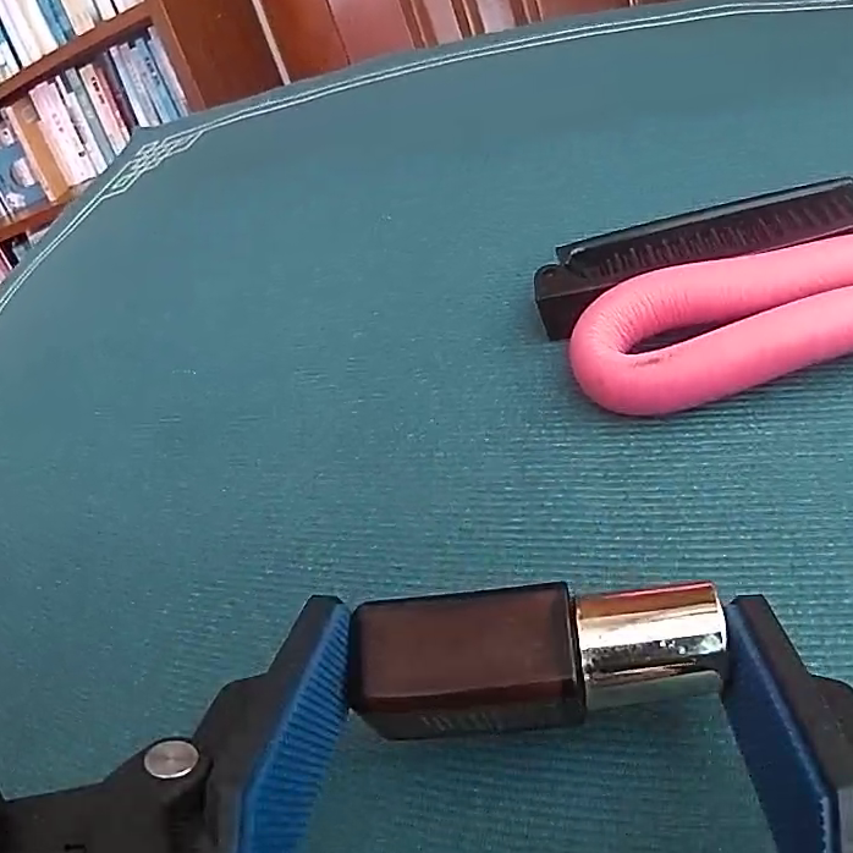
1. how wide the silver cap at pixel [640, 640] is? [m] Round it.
My estimate is 0.02 metres.
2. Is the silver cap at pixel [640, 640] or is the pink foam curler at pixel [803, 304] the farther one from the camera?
The pink foam curler lies farther out.
